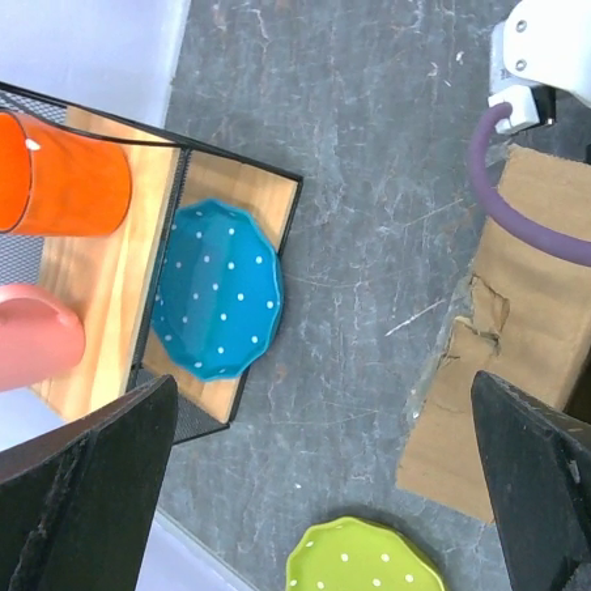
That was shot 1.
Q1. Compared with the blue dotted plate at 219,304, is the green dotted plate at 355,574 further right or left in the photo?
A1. right

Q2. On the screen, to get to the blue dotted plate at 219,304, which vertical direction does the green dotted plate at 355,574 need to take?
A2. up

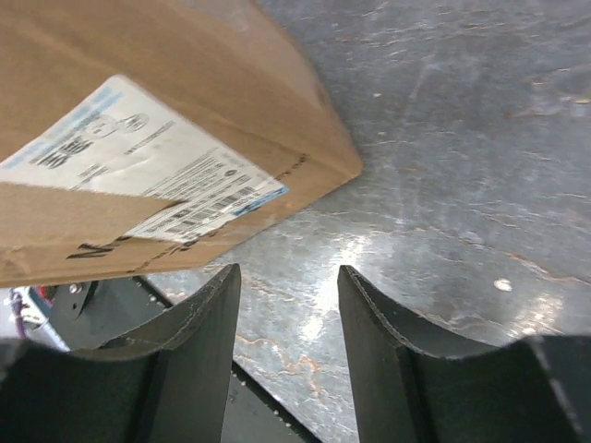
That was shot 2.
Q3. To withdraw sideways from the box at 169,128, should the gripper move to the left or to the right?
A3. right

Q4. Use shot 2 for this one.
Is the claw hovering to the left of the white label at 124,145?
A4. No.

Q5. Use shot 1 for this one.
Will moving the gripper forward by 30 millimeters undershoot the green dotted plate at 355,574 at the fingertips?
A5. Yes.

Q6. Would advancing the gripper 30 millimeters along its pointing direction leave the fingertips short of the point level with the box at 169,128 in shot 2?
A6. No.

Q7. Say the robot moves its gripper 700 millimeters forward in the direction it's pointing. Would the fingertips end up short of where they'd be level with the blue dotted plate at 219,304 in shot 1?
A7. No.

